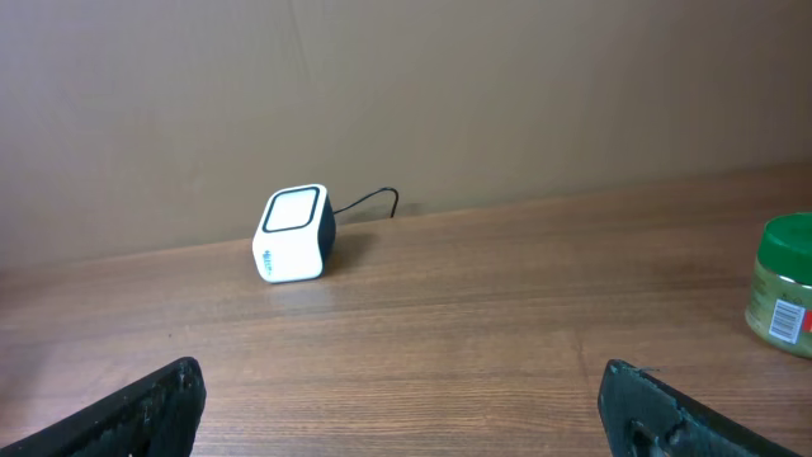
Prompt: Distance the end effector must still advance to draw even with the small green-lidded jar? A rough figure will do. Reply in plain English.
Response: The axial distance from the jaws to the small green-lidded jar is 6 in.

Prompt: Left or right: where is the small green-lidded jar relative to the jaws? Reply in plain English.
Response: To bring the tool in line with the small green-lidded jar, nudge it right.

